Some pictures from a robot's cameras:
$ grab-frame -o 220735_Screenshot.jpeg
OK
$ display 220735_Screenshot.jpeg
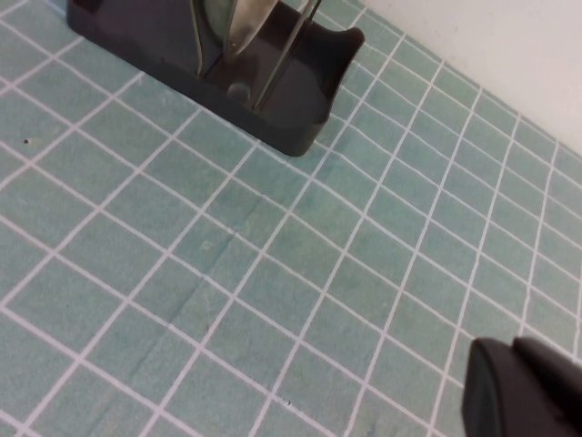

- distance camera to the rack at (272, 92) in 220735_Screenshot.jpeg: 17.4in
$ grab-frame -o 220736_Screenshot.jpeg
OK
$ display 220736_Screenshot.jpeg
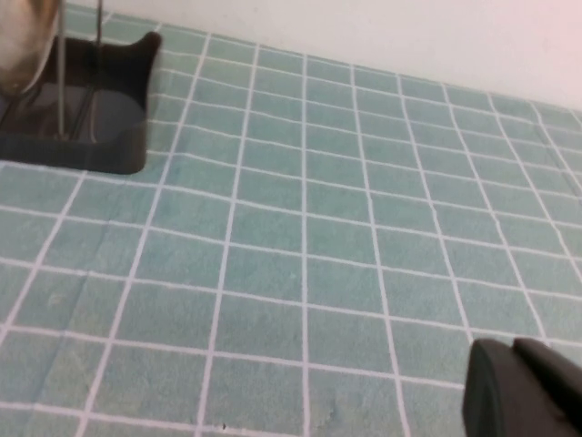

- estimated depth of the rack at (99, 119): 15.6in
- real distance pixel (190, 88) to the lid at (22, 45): 4.9in
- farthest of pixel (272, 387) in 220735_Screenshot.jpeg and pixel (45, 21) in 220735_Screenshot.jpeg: pixel (45, 21) in 220735_Screenshot.jpeg
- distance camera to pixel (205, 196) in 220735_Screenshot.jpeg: 14.2in
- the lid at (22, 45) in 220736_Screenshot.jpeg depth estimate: 15.1in
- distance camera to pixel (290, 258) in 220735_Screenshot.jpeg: 14.2in
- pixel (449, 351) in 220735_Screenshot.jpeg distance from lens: 14.6in
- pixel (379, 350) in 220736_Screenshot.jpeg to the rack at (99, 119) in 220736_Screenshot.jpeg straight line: 10.0in
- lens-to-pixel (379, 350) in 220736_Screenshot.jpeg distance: 11.5in
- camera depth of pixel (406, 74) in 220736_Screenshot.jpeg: 22.4in
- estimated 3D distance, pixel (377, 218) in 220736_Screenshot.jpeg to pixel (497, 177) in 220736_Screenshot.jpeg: 5.4in
